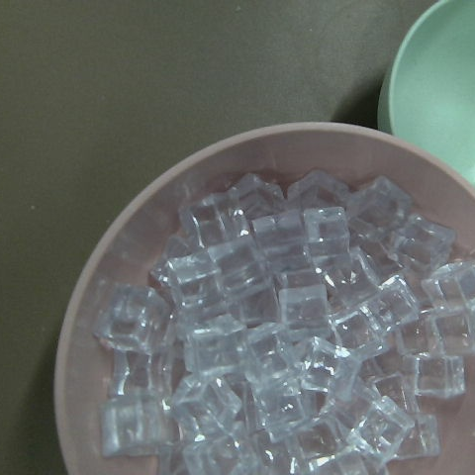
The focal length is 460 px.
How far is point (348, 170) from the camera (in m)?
0.220
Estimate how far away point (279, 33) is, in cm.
28.0
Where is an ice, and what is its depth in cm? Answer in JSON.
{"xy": [135, 322], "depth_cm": 19.6}
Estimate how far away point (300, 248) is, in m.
0.220
